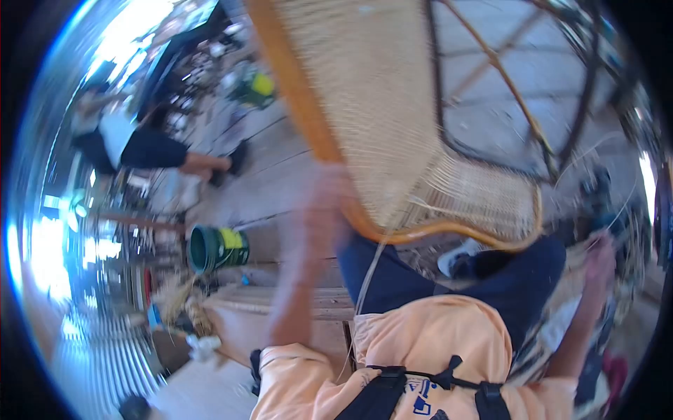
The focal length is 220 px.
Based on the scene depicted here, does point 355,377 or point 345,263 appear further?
point 345,263

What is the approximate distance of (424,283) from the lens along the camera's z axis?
1.374ft

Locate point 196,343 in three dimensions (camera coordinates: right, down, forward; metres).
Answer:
(-0.854, 0.744, 0.873)

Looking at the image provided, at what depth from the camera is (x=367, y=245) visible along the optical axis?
499mm

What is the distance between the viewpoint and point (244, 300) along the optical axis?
1036 mm

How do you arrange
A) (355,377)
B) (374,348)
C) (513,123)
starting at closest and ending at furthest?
(355,377)
(374,348)
(513,123)

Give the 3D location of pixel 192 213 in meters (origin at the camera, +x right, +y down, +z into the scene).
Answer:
(-1.631, -0.038, 1.926)

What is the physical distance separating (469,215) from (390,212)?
0.242 meters

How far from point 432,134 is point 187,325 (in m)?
1.616

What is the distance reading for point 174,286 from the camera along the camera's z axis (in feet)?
3.911

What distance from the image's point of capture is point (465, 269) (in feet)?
1.995

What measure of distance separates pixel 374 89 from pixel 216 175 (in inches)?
70.89

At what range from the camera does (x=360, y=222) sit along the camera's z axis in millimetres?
426

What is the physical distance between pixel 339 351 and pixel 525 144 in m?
1.132

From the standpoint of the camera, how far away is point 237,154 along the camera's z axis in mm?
1523

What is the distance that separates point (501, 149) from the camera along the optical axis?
27.11 inches

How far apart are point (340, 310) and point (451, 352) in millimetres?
525

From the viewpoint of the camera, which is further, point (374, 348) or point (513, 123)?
point (513, 123)

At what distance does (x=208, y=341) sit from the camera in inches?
35.62

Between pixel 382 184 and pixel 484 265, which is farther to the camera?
pixel 484 265

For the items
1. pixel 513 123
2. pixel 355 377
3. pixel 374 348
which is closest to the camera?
pixel 355 377

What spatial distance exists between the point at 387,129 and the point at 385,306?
365 millimetres

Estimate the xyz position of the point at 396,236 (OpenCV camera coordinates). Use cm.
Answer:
(13.9, 5.2, 54.4)
